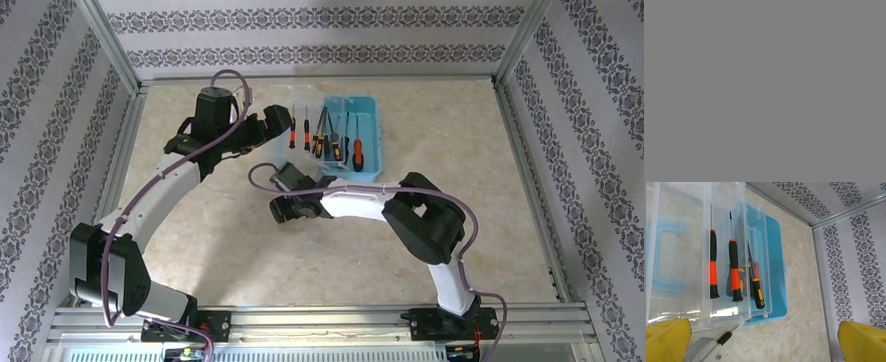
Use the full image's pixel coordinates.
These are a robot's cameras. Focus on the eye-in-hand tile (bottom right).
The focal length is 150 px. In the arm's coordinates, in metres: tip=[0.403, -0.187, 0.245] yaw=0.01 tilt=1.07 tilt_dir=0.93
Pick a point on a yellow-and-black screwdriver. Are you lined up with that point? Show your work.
Yellow-and-black screwdriver: pixel (758, 294)
Going straight down, the gripper lands at: (693, 324)
Gap right in the image ≈ 0.132 m
Gap up in the image ≈ 0.054 m
Image right, in the arm's axes = (cos(yaw), sin(yaw)) = (cos(0.01), sin(0.01)) = (1.000, 0.010)
Image up, in the arm's axes = (-sin(yaw), cos(yaw)) = (-0.010, 1.000)
Move = gap right × image right + gap up × image up = 0.132 × (1.000, 0.010) + 0.054 × (-0.010, 1.000) = (0.131, 0.055) m
Target = tip + move = (0.403, -0.187) + (0.131, 0.055) = (0.534, -0.132) m
Length of the move = √(0.131² + 0.055²) = 0.142 m
Lined up (within 0.02 m)? 0.142 ≥ 0.02, so no
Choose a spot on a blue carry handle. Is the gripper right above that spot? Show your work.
Blue carry handle: pixel (668, 225)
Going straight down, the gripper lands at: (693, 324)
Gap right in the image ≈ -0.023 m
Gap up in the image ≈ 0.173 m
Image right, in the arm's axes = (cos(yaw), sin(yaw)) = (cos(0.01), sin(0.01)) = (1.000, 0.010)
Image up, in the arm's axes = (-sin(yaw), cos(yaw)) = (-0.010, 1.000)
Move = gap right × image right + gap up × image up = -0.023 × (1.000, 0.010) + 0.173 × (-0.010, 1.000) = (-0.025, 0.173) m
Target = tip + move = (0.403, -0.187) + (-0.025, 0.173) = (0.378, -0.014) m
Length of the move = √((-0.025)² + 0.173²) = 0.175 m
Lined up (within 0.02 m)? 0.175 ≥ 0.02, so no
